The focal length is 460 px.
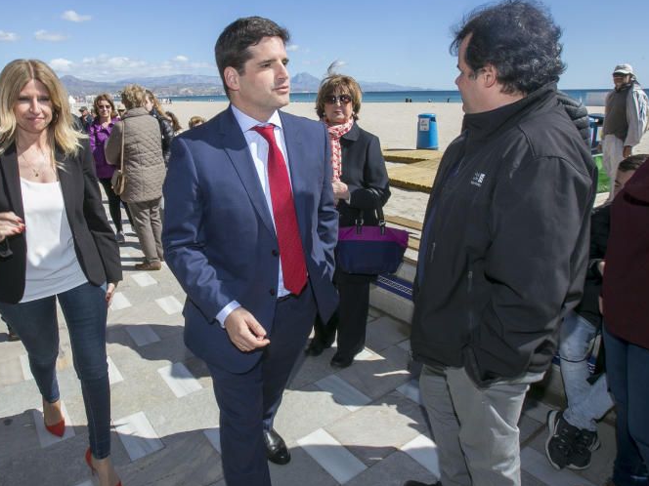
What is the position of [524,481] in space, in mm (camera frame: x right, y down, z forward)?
(1059, 1282, 2682)

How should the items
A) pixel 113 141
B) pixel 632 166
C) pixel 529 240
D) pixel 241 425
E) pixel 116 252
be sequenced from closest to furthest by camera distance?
pixel 529 240, pixel 241 425, pixel 116 252, pixel 632 166, pixel 113 141

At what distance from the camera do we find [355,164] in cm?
330

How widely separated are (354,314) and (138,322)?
215cm

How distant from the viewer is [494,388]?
1819 millimetres

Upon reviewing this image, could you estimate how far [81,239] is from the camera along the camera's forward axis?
2.25m

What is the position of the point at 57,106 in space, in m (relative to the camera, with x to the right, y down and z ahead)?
(-1.40, -0.71, 2.22)

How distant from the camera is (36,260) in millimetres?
2180

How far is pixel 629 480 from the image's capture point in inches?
97.6

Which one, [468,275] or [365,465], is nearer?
[468,275]

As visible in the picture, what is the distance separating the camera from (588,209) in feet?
5.61

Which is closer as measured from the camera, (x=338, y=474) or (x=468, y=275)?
(x=468, y=275)

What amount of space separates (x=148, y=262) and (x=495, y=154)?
484 centimetres

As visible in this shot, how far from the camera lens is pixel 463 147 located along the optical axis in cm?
192

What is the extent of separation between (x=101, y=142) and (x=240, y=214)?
17.0 feet

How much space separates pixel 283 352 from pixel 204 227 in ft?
2.34

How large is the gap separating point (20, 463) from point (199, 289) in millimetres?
1897

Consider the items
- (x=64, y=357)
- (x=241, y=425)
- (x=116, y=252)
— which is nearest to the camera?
(x=241, y=425)

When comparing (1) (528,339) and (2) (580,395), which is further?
(2) (580,395)

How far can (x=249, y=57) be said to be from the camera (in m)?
1.84

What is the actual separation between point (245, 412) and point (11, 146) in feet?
5.73

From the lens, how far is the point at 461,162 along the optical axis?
6.13 ft

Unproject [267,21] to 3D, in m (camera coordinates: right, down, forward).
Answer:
(-0.25, -0.95, 1.88)
